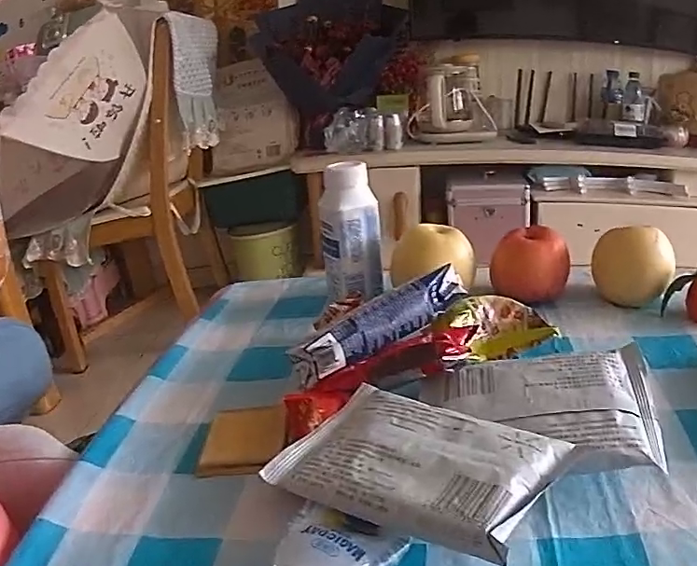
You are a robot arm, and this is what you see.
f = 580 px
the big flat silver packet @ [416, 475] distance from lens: 26.7 centimeters
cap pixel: [345, 175]
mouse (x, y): Mouse not visible
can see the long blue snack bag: Yep
